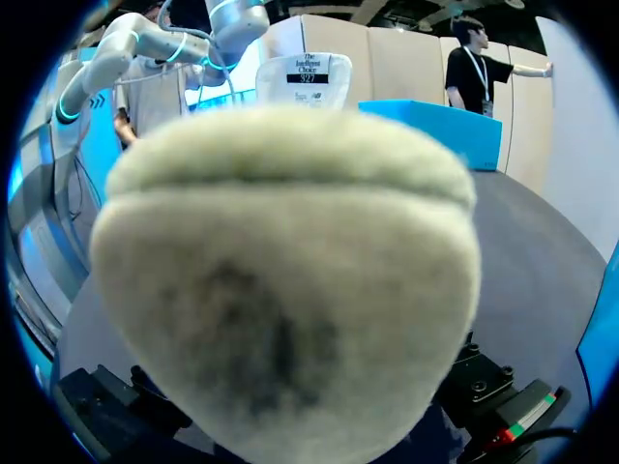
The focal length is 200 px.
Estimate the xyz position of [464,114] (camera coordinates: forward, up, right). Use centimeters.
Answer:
(29.4, 26.1, 29.9)

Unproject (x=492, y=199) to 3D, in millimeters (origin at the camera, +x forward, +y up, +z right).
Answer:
(253, 65, 287)

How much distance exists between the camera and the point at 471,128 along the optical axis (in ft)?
1.026

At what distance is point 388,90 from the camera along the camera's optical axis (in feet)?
5.217

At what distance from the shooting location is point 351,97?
1.564m

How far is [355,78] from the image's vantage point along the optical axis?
1.479m

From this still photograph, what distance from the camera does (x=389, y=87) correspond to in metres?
1.571

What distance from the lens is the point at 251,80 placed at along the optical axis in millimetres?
1339

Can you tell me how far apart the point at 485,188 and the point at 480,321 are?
30.3 centimetres

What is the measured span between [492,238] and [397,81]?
215.6 cm

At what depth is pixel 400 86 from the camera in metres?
1.547

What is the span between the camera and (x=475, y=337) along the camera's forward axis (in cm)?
9.8

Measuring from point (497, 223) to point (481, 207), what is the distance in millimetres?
44

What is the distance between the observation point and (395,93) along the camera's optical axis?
1.598 m

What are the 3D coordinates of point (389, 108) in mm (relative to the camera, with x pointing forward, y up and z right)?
(379, 293, 150)
